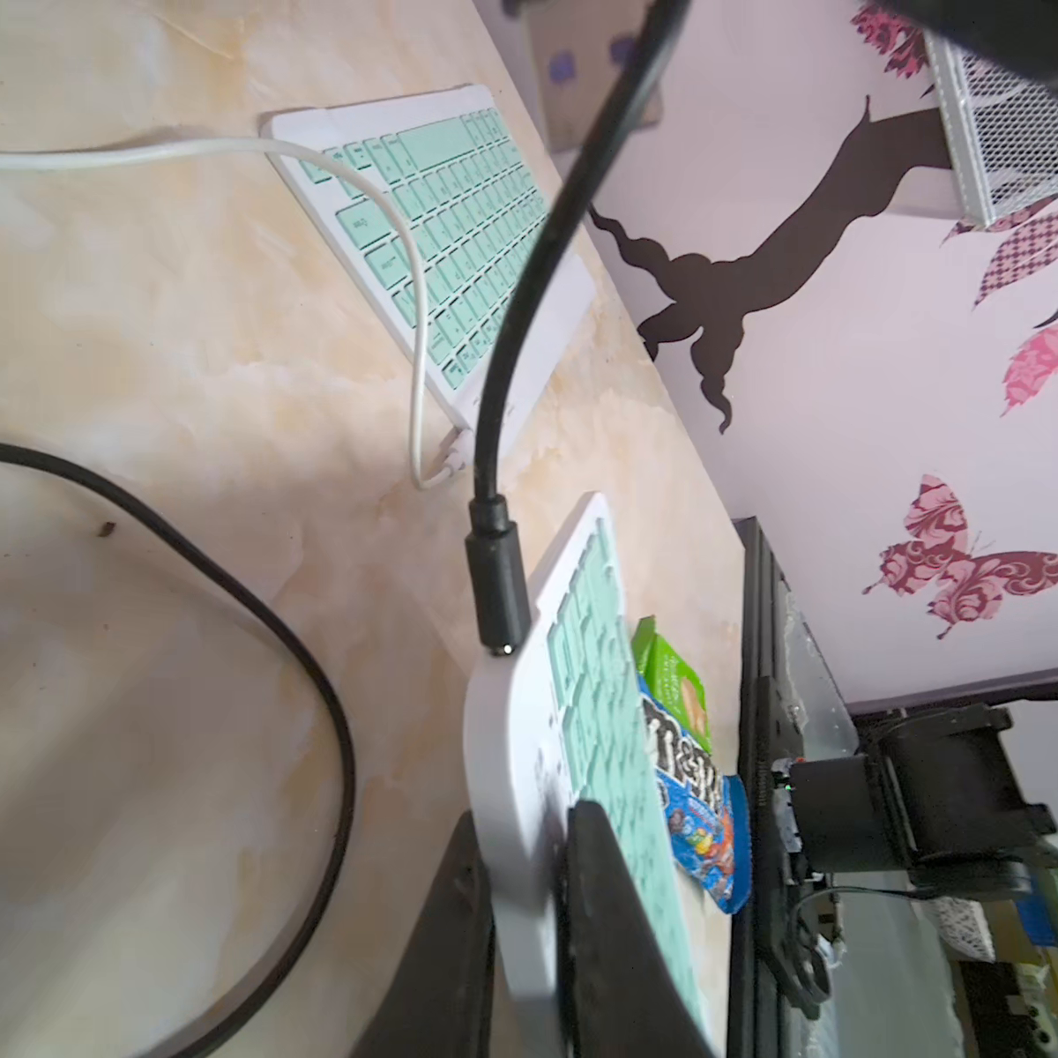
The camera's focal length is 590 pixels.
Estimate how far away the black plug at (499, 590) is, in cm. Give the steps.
True size ≈ 2.2 cm
Edge pixels: (487, 499), (508, 654)
Apparent size = sqrt((508 - 487)^2 + (654 - 499)^2) = 156 px
Distance = focal length * true size / apparent size = 590 * 2.2 / 156 = 8.3 cm
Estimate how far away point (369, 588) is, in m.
0.189
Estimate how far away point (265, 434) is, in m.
0.175
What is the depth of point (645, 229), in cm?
56.8
